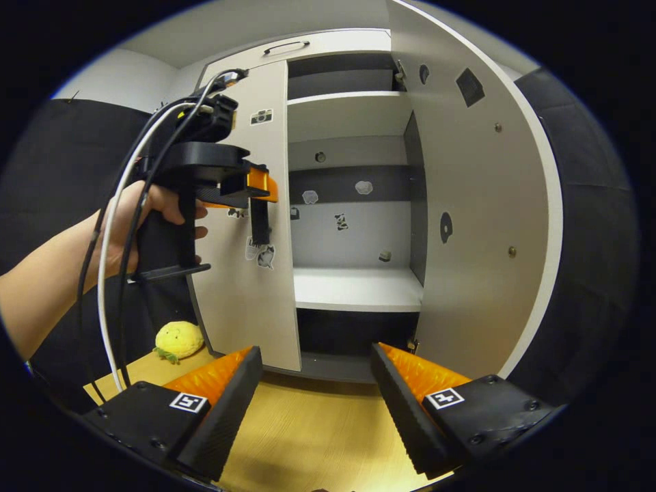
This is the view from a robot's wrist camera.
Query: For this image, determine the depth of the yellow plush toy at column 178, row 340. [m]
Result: Looks like 0.447 meters.
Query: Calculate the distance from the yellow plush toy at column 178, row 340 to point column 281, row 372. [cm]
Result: Close to 32.0 centimeters.
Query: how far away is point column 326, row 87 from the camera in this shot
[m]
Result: About 0.481 meters from the camera.
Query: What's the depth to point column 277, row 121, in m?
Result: Around 0.269 meters.
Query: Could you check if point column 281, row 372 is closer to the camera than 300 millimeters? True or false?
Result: false
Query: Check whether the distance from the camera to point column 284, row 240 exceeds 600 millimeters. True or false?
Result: false
